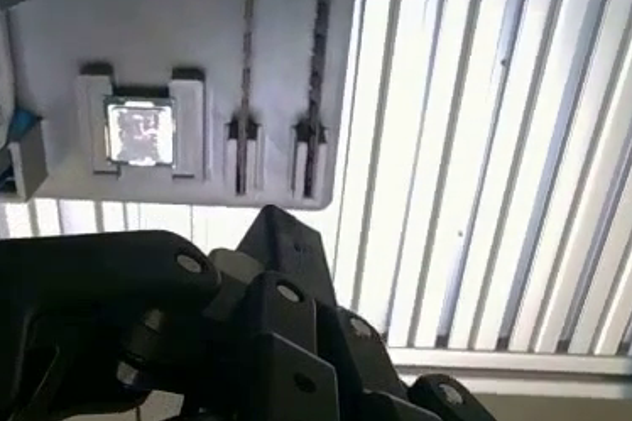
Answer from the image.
### How far back from the lens is the processor chip? Use centimetres.
34.3

### i wonder if the processor chip is wider than 2 cm
(yes/no)
yes

